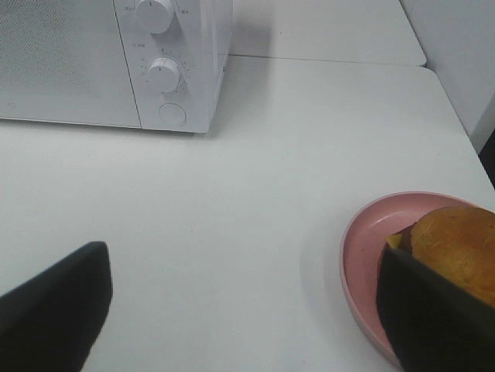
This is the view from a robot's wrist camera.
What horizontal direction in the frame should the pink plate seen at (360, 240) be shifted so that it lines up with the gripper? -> left
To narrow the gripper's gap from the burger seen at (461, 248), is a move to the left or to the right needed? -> right
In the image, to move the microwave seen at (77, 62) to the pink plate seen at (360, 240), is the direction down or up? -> down
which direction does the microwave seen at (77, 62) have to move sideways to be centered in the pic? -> right
